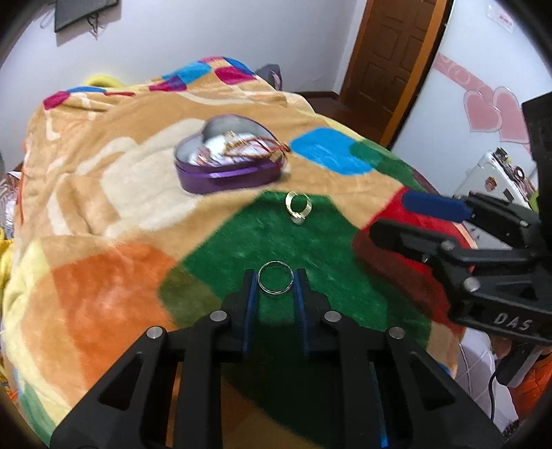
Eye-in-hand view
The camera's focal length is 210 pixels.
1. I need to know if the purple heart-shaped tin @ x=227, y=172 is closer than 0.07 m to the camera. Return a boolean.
false
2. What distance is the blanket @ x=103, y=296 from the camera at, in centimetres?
9.4 cm
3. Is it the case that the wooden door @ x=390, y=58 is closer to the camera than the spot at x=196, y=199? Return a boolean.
false
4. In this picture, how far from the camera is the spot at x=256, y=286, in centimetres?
10.5 cm
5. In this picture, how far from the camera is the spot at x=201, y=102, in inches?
10.6 in
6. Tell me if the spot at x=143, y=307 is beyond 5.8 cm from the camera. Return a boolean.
true
